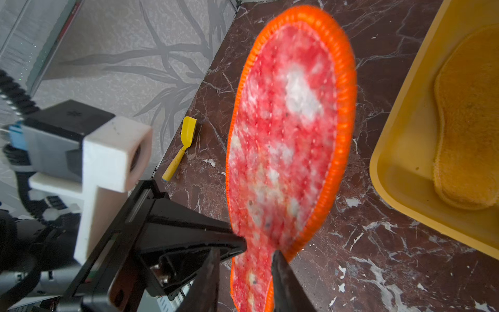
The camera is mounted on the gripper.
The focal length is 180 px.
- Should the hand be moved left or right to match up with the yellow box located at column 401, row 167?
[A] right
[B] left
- A
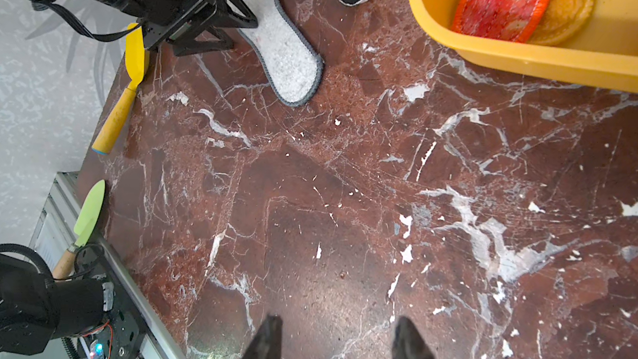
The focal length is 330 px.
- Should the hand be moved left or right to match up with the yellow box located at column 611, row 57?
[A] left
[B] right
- B
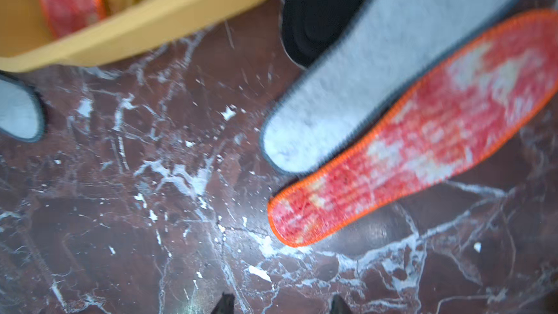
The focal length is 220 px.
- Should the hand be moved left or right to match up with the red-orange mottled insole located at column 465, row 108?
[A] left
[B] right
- B
